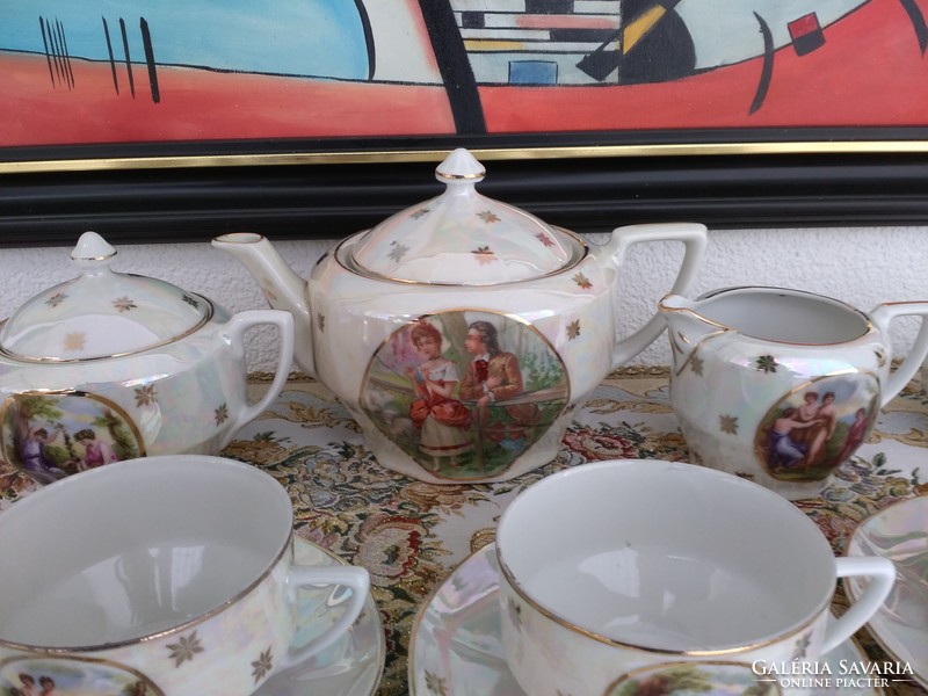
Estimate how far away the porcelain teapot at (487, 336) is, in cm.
44.8
